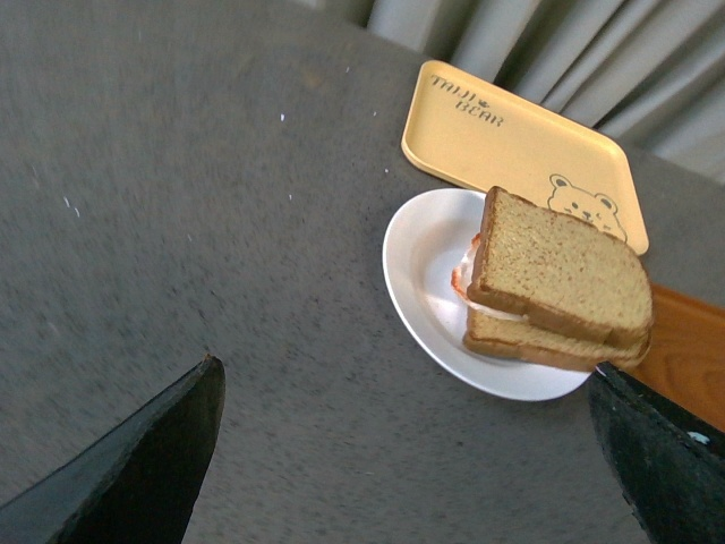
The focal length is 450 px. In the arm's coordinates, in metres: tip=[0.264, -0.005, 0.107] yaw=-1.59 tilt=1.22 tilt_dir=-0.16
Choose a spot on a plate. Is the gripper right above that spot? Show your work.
Plate: at (424, 265)
Where the gripper would land: (232, 523)
Offset right in the picture ≈ 0.119 m
Offset up in the picture ≈ 0.200 m
Picture right, in the arm's axes = (cos(yaw), sin(yaw)) = (cos(-1.59), sin(-1.59)) = (-0.019, -1.000)
Picture up, in the arm's axes = (-sin(yaw), cos(yaw)) = (1.000, -0.019)
Move = offset right · picture right + offset up · picture up = 0.119 · (-0.019, -1.000) + 0.200 · (1.000, -0.019) = (0.198, -0.123) m
New position = tip + move = (0.264, -0.005) + (0.198, -0.123) = (0.462, -0.128) m
Distance to move = √(0.198² + (-0.123)²) = 0.233 m
Lined up (within 0.02 m)? 0.233 ≥ 0.02, so no
